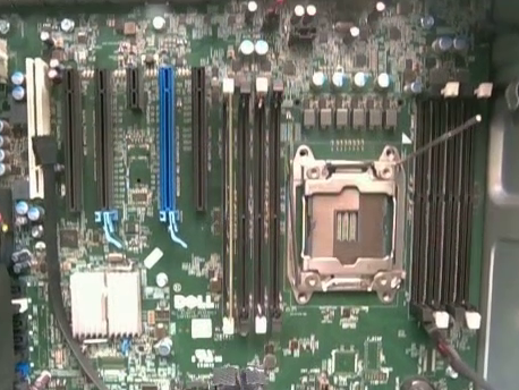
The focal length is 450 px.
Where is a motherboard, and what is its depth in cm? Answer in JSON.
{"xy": [187, 296], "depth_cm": 29.9}
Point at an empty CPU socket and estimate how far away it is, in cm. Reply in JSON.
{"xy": [346, 223], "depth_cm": 29.1}
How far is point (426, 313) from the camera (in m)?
0.280
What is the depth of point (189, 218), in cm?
29.5
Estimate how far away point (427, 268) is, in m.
0.294
